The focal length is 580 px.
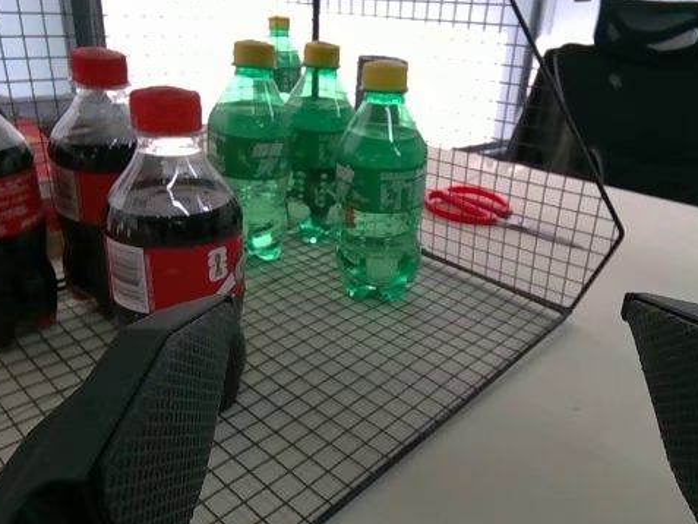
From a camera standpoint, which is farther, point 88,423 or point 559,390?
point 559,390

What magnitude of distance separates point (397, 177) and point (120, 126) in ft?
0.55

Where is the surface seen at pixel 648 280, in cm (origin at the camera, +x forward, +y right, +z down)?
(46.7, 25.2, 1.6)

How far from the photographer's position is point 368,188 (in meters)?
0.37

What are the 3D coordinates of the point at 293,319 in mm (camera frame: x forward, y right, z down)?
(386, -37, 39)

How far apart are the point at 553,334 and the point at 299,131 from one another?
9.53 inches

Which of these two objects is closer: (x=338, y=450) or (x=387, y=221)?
(x=338, y=450)

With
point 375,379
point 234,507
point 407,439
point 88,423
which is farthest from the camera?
point 375,379

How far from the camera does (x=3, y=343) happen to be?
332mm

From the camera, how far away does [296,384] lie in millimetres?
326

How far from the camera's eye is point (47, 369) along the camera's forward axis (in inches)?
12.68

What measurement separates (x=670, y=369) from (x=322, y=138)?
0.39 meters

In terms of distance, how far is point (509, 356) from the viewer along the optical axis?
1.182ft

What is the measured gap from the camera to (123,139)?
13.10 inches

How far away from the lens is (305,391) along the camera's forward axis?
1.055 feet

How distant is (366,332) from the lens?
379 mm

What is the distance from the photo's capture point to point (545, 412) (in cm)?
31.2

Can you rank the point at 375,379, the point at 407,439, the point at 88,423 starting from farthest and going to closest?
the point at 375,379
the point at 407,439
the point at 88,423

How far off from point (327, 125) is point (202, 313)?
37.4cm

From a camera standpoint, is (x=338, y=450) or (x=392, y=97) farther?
(x=392, y=97)

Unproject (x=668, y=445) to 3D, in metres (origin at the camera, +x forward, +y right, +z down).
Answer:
(0.087, 0.051, 0.029)

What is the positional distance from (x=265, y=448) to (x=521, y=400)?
0.14 meters

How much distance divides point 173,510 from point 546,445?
255 mm
